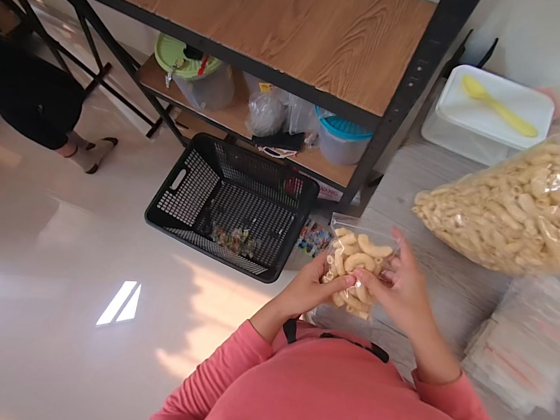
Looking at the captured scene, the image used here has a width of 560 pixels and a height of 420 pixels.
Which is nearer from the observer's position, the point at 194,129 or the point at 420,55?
the point at 420,55

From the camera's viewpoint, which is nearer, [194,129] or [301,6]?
[301,6]

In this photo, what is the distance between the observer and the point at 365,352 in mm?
354

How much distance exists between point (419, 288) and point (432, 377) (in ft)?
0.316

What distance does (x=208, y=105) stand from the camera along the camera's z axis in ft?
3.180

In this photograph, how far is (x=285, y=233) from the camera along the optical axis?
4.500ft

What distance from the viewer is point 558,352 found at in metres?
0.386

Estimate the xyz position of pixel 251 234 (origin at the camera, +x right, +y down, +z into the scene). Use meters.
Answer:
(-0.144, 0.126, 1.366)

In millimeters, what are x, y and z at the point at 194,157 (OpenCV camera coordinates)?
(-385, -236, 1219)

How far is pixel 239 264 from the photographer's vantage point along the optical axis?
1.293m

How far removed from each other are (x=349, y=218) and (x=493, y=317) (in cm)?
32.5

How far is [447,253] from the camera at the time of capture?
50.9 centimetres

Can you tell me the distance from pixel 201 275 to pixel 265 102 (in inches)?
35.59

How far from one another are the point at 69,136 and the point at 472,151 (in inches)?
68.11

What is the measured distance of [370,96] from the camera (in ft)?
1.675

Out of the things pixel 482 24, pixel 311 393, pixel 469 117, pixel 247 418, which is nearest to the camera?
pixel 247 418

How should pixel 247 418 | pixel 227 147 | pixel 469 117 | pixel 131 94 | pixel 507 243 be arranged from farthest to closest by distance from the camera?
pixel 131 94
pixel 227 147
pixel 469 117
pixel 507 243
pixel 247 418

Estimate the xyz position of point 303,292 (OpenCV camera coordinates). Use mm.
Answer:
(33, 113, 368)

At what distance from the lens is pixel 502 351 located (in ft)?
1.404

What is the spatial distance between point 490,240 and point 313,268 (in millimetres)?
256

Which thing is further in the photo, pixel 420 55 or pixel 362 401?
pixel 420 55

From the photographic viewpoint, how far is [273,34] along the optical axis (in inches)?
22.66

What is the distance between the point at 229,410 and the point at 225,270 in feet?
3.715
